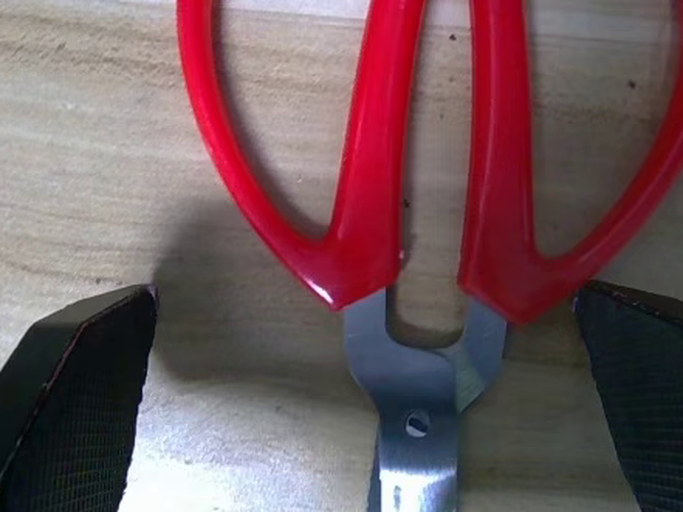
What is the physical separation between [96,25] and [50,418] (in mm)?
78

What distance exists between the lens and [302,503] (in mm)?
102

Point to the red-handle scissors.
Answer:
(451, 93)

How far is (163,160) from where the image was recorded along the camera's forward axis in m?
0.108

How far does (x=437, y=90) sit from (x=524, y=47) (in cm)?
1.6

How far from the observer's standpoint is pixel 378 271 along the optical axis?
10.0cm

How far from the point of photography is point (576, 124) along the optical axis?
0.351 feet

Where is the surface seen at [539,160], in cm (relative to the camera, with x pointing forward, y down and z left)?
(10.7, -1.7, -3.4)

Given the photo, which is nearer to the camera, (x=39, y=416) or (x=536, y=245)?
(x=39, y=416)

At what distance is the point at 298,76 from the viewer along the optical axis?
109mm

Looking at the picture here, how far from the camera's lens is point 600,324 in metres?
0.089

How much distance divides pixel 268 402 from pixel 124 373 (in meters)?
0.028

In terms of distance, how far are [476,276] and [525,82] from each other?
0.034 metres

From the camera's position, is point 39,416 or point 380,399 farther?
point 380,399

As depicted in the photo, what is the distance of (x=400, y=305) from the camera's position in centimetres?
10.3

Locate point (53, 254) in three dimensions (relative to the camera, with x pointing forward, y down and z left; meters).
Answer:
(0.106, 0.000, 0.052)

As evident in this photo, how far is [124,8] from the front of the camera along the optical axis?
4.34 inches
